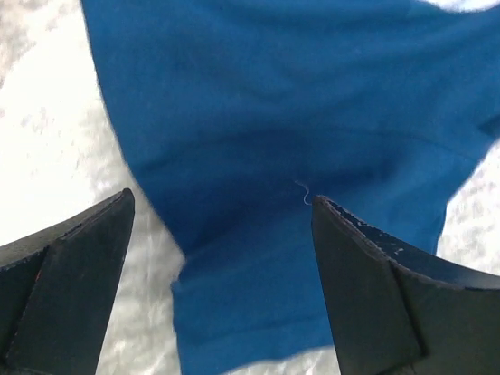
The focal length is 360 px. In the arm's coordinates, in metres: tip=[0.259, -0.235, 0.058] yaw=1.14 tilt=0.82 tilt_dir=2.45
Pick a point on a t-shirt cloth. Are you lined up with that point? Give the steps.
T-shirt cloth: at (268, 69)
Going straight down, the gripper lands at: (203, 185)
Offset right in the image ≈ 0.032 m
Offset up in the image ≈ 0.061 m
Image right, in the arm's axes = (cos(yaw), sin(yaw)) = (cos(1.14), sin(1.14)) = (0.418, 0.909)
Image up, in the arm's axes = (-sin(yaw), cos(yaw)) = (-0.909, 0.418)
Move = offset right · image right + offset up · image up = 0.032 · (0.418, 0.909) + 0.061 · (-0.909, 0.418) = (-0.042, 0.055) m
Target = tip + move = (0.259, -0.235) + (-0.042, 0.055) = (0.217, -0.180) m
Length of the move = √((-0.042)² + 0.055²) = 0.069 m
Lined up (within 0.02 m)? 0.069 ≥ 0.02, so no
